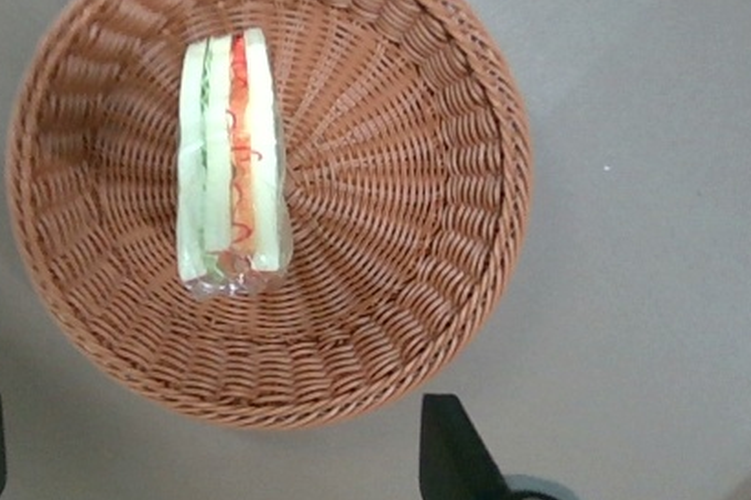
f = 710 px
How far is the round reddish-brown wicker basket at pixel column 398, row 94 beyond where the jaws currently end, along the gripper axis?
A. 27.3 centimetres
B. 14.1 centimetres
A
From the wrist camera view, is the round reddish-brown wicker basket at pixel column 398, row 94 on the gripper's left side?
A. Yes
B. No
B
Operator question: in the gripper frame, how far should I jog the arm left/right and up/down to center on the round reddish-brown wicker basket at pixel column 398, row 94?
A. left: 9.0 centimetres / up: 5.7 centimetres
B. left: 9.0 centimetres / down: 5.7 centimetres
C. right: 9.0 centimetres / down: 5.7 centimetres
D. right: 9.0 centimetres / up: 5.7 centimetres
D
